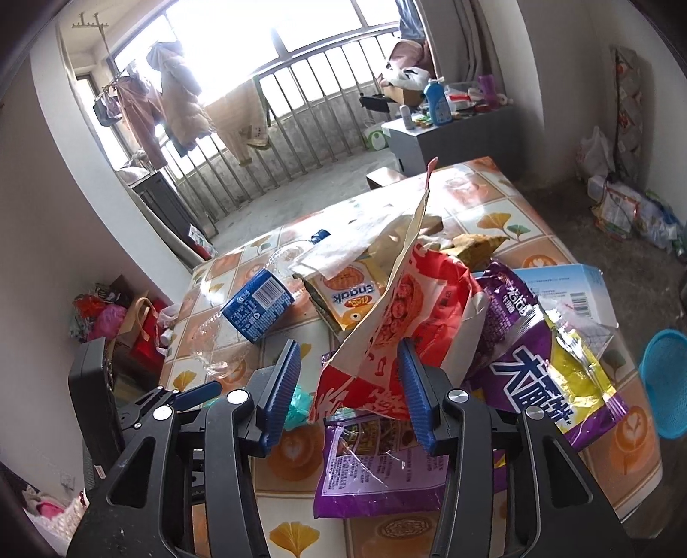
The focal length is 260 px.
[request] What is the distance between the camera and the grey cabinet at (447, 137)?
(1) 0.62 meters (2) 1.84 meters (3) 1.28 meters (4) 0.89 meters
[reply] 4
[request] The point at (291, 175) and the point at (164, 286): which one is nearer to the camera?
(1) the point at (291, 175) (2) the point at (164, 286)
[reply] 2
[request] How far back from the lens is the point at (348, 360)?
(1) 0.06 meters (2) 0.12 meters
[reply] 2
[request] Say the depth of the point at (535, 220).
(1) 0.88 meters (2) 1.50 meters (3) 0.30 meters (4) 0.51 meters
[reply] 3
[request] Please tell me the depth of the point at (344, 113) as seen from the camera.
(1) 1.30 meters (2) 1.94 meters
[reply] 2
